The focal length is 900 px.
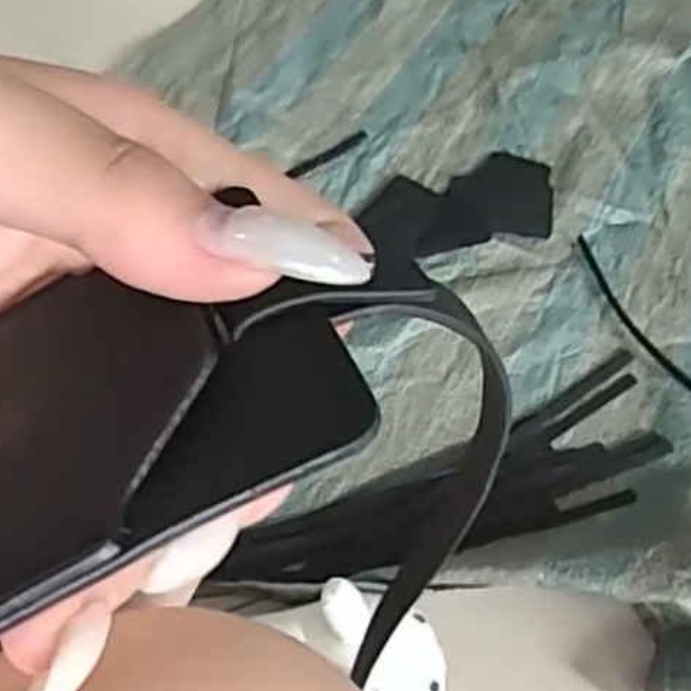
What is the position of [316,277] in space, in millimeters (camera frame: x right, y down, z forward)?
(-4, -8, 110)

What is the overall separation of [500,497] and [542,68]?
52.0cm

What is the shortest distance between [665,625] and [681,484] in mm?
111

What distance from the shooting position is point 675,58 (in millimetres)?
1016

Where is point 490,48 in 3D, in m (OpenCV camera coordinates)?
(0.163, -0.334, 0.996)

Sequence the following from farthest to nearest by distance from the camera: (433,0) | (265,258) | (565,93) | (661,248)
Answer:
(433,0) > (565,93) > (661,248) > (265,258)

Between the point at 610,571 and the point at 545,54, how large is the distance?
2.061 ft

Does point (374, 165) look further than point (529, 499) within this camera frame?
Yes

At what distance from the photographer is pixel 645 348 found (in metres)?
0.796

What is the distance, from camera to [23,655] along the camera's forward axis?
9.6 centimetres

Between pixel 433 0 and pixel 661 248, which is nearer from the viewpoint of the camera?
pixel 661 248

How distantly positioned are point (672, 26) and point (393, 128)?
0.399m

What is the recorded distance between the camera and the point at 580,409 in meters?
0.761

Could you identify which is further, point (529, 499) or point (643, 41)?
point (643, 41)

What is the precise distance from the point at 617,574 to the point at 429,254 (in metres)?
0.359

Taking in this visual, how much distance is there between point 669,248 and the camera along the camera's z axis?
33.78 inches

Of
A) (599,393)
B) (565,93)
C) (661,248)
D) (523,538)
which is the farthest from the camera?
(565,93)

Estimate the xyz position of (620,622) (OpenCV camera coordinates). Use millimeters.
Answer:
(200, 200, 658)

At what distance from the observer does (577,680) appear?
0.634 meters

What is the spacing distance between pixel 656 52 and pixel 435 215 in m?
0.378

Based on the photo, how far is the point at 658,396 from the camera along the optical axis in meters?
0.767

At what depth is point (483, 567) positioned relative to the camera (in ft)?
1.993

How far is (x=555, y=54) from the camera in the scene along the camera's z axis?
3.272ft
